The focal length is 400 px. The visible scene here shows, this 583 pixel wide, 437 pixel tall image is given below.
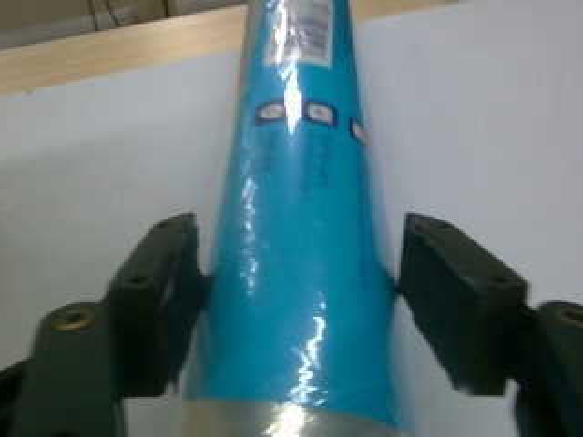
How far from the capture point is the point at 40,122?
0.656 ft

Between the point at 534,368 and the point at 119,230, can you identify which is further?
the point at 119,230

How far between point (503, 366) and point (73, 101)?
0.23 meters

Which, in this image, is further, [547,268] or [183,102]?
[183,102]

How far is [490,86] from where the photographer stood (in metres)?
0.26

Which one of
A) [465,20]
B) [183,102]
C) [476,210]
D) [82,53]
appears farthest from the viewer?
[465,20]

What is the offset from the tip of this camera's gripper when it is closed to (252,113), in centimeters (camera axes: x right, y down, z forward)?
(-1.4, -3.9, 0.9)

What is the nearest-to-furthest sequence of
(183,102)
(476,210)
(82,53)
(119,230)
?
(119,230)
(476,210)
(183,102)
(82,53)

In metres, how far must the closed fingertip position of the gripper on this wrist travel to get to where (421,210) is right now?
0.09

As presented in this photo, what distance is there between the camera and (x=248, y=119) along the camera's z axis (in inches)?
4.78

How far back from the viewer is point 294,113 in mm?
114

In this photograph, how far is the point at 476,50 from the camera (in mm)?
285

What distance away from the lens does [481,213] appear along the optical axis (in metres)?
0.19

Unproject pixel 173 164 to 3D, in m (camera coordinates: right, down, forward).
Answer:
(-0.058, -0.026, 0.190)

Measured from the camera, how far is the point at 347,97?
133 millimetres

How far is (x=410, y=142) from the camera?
21.6 centimetres

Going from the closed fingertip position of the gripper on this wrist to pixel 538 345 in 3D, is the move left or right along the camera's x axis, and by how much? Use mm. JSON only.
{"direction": "right", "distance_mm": 38}

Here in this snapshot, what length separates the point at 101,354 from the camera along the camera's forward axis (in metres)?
0.06

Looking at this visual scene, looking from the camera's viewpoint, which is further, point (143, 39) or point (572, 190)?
point (143, 39)

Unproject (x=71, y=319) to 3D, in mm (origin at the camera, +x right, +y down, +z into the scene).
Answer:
(-37, 17, 64)

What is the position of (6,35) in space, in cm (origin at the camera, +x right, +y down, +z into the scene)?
(-78.8, -50.7, 102.0)

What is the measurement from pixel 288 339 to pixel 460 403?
0.09 meters

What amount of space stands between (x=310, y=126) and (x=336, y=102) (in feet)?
0.07

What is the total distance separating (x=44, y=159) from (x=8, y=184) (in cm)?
2.1

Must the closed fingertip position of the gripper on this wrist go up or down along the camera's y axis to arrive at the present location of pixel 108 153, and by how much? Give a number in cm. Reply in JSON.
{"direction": "up", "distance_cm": 3.9}

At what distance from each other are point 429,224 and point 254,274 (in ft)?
0.14

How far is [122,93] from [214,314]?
186mm
